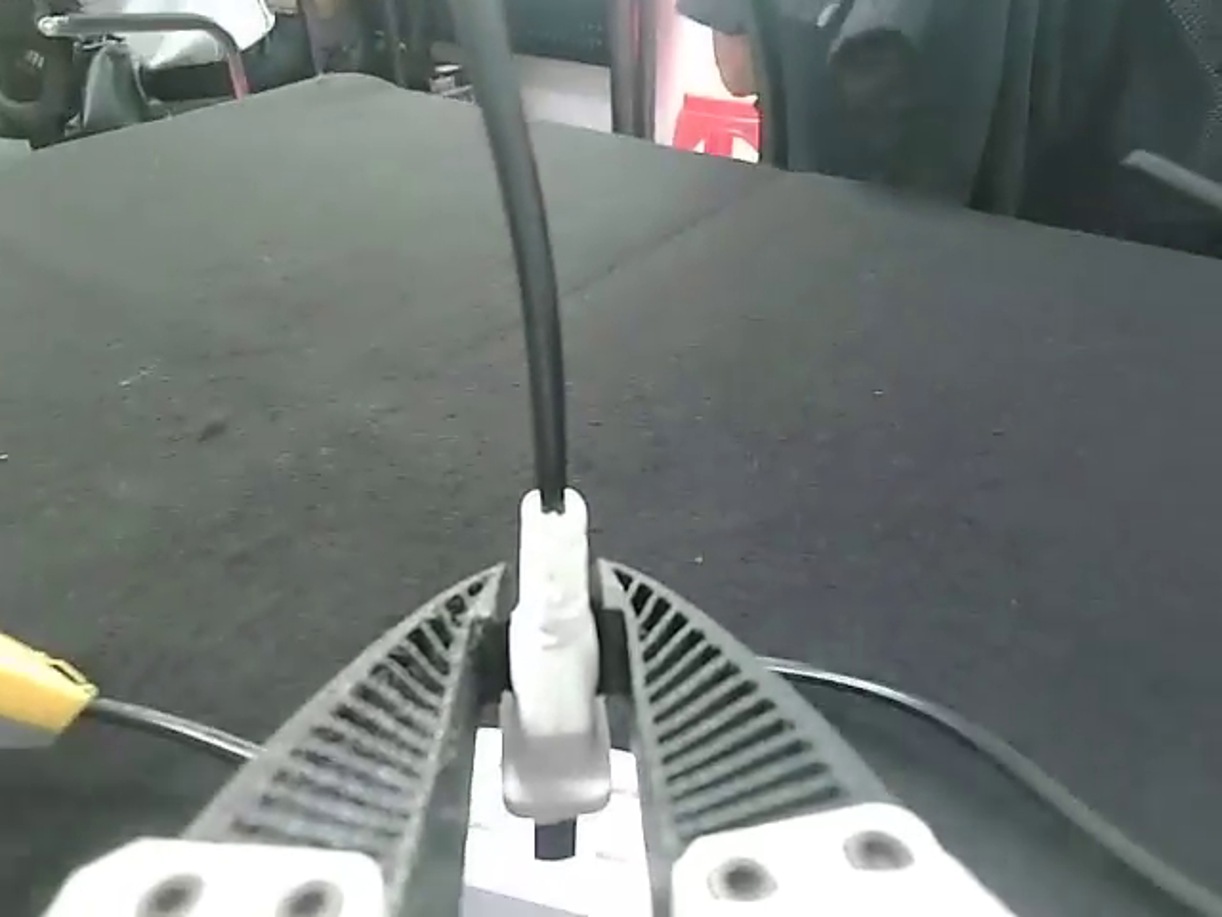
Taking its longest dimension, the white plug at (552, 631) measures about 4.4 centimetres.
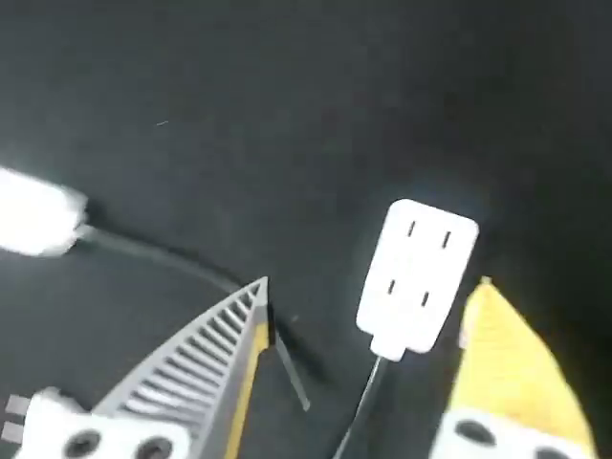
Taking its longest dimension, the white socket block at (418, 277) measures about 6.0 centimetres.
